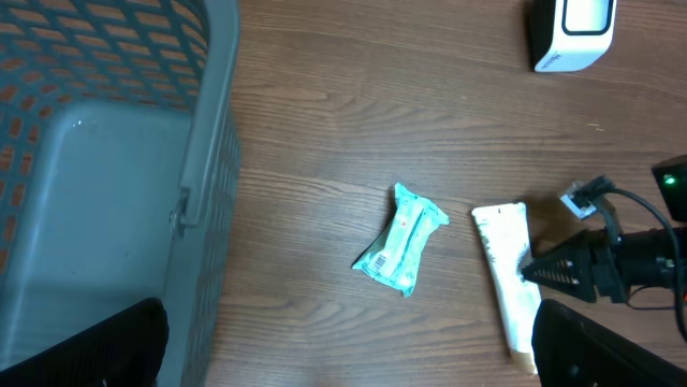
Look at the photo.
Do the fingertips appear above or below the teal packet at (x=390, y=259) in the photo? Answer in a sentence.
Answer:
In the photo, the fingertips are below the teal packet at (x=390, y=259).
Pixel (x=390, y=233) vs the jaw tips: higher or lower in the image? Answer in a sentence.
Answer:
In the image, pixel (x=390, y=233) appears higher than the jaw tips.
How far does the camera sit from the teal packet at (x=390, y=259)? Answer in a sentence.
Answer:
The estimated depth of the teal packet at (x=390, y=259) from the camera is 44.2 centimetres.
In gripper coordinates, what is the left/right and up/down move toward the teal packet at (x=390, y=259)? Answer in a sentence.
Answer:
The sideways and vertical offset from the gripper's axis to the teal packet at (x=390, y=259) is 5.6 centimetres right and 19.6 centimetres down.
